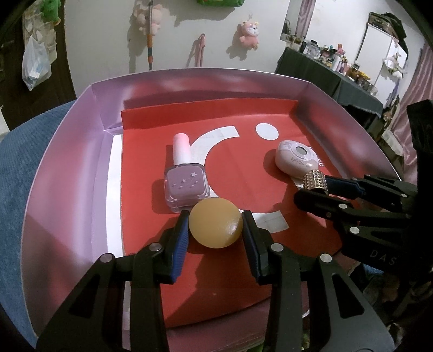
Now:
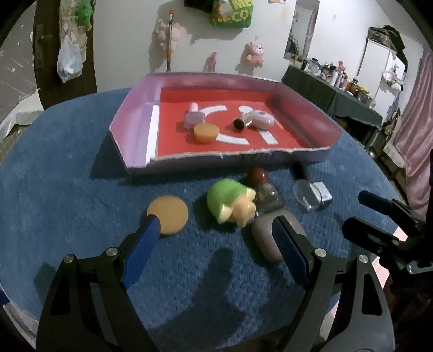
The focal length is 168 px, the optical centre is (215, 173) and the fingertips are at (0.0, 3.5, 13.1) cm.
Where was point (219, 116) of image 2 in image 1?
[227, 150]
